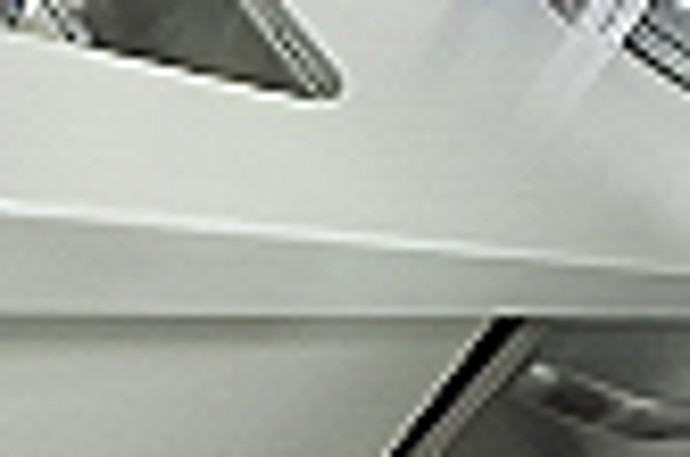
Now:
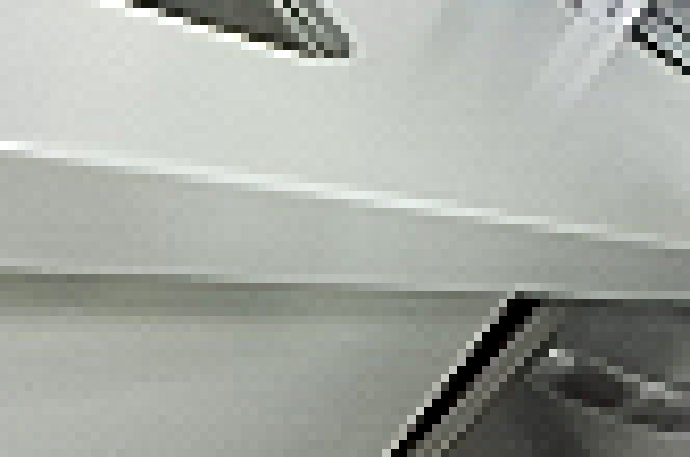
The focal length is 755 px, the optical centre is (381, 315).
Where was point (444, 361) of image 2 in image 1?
[436, 371]
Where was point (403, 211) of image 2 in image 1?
[384, 246]
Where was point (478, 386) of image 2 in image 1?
[469, 394]
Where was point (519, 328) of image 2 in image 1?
[504, 342]
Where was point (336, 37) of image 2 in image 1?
[329, 75]
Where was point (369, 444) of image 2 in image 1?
[362, 455]
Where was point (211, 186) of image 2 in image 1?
[204, 233]
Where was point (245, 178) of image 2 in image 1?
[234, 224]
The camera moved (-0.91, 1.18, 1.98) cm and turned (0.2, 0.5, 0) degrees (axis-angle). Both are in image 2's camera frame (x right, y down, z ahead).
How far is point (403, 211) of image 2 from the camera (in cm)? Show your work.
Same point in image 1: (384, 246)
Lens distortion: small
With the camera's turn undone = (384, 246) rotated by (-0.2, -0.5, 0) degrees = (377, 249)
Disparity in y = 249 - 211 = 38 px
Pixels from centre = 249 - 315 = -66 px
Depth = (focal length × move down - pixels from centre × move ahead) / disparity = (755 × 1.18 - (-66) × 1.98) / 38 = (890.9 - (-130.68)) / 38 = 1021.58 / 38 = 26.9 cm
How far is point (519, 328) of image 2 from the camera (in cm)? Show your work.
Same point in image 1: (504, 342)
Lens distortion: small
With the camera's turn undone = (504, 342) rotated by (-0.2, -0.5, 0) degrees = (497, 345)
Disparity in x = 497 - 519 = -22 px
Pixels from centre = 497 - 381 = 116 px
Depth = (focal length × move right - pixels from centre × move ahead) / disparity = (755 × (-0.91) - 116 × 1.98) / (-22) = (-687.05 - 229.68) / (-22) = -916.73 / (-22) = 41.7 cm
